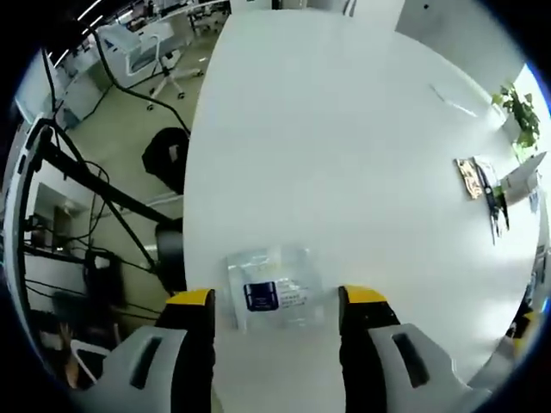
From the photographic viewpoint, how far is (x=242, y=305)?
116 mm

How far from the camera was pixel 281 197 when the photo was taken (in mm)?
141

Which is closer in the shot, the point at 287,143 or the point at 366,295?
the point at 366,295

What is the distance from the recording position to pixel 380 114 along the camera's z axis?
17.3 cm

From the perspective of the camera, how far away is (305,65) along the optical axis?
0.202 meters

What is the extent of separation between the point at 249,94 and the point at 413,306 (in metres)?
0.275

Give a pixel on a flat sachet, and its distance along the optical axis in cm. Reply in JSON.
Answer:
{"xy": [273, 291], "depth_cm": 11.9}

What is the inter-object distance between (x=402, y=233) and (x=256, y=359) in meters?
0.157

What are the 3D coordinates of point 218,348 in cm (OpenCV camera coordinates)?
(-4.7, 11.0, 10.5)

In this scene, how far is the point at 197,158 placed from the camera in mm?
153

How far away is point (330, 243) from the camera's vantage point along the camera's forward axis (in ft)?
0.426

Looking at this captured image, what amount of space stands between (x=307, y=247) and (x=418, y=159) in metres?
0.160

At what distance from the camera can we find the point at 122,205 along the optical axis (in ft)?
1.113

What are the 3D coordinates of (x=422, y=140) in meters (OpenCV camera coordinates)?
(0.178, -0.082, 0.163)

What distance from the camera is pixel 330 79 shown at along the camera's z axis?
19.1cm

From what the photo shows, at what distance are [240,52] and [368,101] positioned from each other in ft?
0.724

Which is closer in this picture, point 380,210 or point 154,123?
point 380,210

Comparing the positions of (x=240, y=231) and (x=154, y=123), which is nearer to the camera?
(x=240, y=231)

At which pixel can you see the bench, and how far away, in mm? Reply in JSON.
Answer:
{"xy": [344, 146], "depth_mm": 156}
